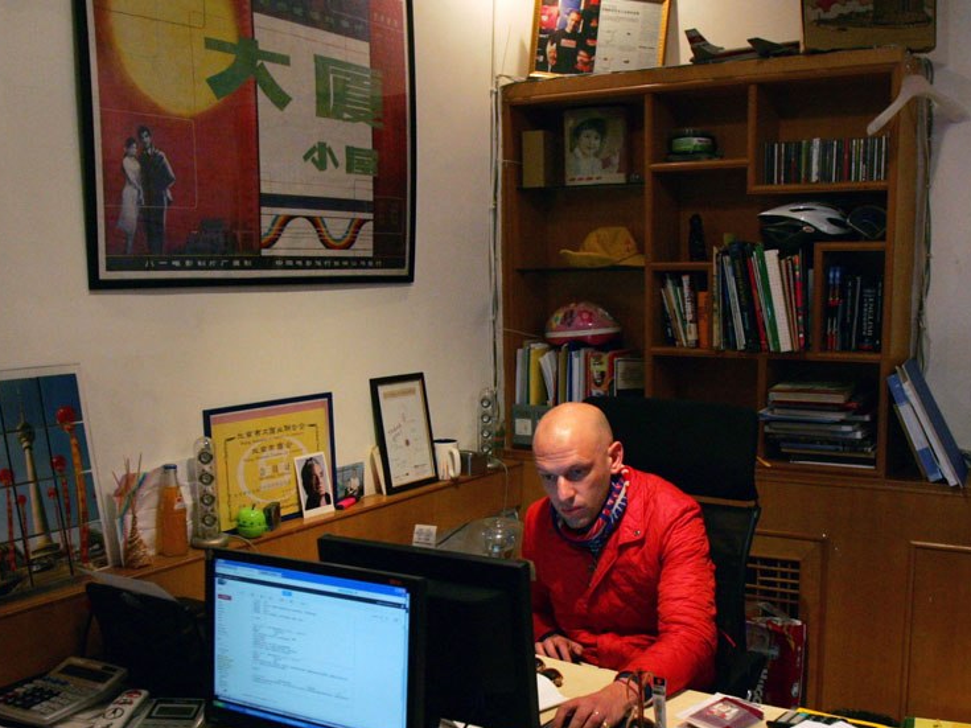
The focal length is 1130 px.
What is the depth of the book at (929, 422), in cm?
341.8
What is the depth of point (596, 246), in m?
4.102
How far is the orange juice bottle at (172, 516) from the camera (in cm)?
286.7
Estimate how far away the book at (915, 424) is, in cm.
344.1
